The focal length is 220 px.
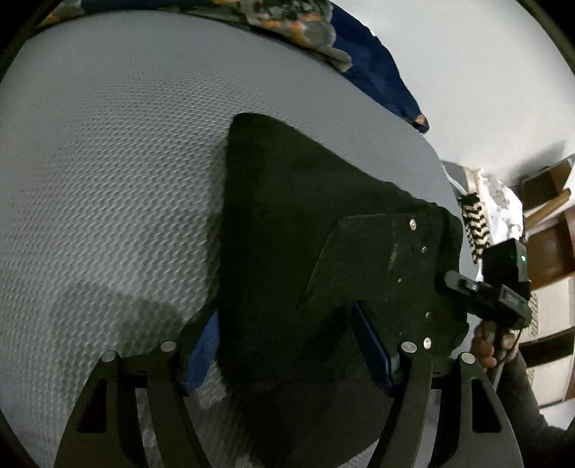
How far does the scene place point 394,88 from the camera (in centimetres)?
37.2

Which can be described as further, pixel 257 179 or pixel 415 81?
pixel 415 81

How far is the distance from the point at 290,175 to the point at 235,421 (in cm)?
15.6

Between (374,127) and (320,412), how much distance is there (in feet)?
1.274

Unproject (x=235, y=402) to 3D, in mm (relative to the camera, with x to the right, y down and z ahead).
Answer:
(-31, 92, 102)

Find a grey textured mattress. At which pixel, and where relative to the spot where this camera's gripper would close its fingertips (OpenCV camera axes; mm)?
(107, 179), offset (-115, -75, -28)

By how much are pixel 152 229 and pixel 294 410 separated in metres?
0.137

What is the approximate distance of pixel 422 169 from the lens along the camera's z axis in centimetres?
40.1

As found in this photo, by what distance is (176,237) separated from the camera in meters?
0.122

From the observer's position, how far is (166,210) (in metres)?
0.122

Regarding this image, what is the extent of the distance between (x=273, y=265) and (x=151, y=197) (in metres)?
0.089

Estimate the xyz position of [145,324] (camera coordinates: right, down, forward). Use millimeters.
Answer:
(-80, 45, 99)

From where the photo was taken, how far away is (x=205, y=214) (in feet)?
0.446

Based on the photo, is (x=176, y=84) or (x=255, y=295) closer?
(x=255, y=295)

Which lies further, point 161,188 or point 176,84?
point 176,84

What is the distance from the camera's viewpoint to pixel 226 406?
9.9 cm

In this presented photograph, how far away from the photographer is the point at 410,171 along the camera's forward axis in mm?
347

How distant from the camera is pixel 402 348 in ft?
0.240
